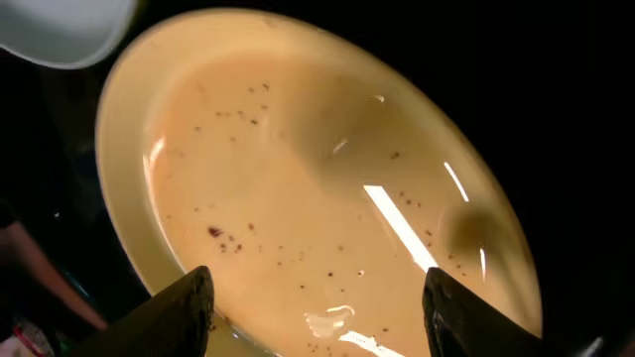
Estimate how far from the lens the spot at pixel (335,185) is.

11.6 centimetres.

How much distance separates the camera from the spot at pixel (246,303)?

17.4 centimetres.

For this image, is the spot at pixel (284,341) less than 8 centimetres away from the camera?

No.

